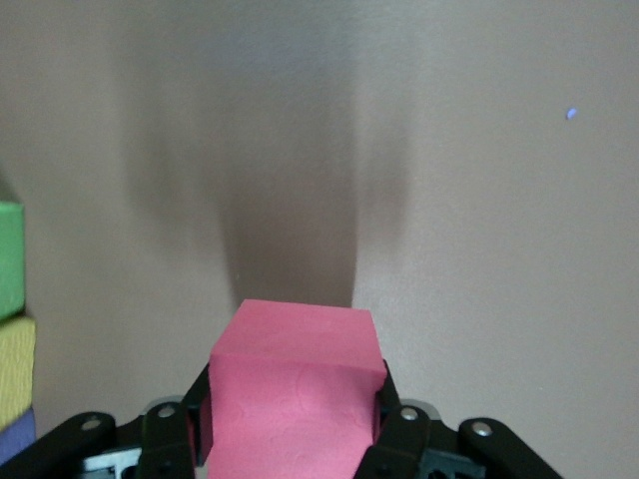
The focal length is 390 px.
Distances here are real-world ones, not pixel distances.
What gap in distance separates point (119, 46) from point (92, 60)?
1.6cm

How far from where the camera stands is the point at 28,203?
207 mm

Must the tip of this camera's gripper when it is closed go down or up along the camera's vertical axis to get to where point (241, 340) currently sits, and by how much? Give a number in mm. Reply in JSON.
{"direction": "up", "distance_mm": 27}

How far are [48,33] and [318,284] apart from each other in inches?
7.22

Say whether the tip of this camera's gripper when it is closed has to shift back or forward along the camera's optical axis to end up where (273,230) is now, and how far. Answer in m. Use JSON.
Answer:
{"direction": "forward", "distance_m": 0.044}

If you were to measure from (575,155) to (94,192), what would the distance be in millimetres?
251

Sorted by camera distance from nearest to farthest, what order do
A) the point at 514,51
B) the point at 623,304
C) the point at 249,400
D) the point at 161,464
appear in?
the point at 161,464 < the point at 249,400 < the point at 514,51 < the point at 623,304

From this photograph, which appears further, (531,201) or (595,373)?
(595,373)

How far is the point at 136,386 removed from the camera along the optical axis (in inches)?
9.13

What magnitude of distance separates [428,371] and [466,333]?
0.03 m

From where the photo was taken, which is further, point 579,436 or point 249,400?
point 579,436

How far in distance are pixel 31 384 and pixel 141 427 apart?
0.579ft

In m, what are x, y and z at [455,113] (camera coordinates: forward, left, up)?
(0.192, -0.066, 0.065)

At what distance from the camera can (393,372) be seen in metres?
0.23

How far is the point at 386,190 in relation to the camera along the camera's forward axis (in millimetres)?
202

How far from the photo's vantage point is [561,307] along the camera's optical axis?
215mm

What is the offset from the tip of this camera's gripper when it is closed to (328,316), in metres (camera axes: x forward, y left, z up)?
(0.009, -0.013, 0.029)

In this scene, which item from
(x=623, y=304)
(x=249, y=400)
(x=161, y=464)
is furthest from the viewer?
(x=623, y=304)

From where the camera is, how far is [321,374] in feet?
0.42

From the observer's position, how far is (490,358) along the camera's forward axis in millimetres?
223

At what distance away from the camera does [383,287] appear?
21.4 centimetres

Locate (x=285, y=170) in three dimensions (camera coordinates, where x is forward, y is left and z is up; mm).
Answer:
(200, 19, 38)

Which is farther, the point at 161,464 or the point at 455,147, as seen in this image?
the point at 455,147

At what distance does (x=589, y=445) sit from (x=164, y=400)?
9.95 inches

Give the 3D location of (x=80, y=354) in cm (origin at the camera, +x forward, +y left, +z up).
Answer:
(22.8, 14.4, -6.6)

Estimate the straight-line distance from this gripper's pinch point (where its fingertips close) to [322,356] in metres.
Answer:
0.04

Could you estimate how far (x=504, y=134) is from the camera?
0.636ft
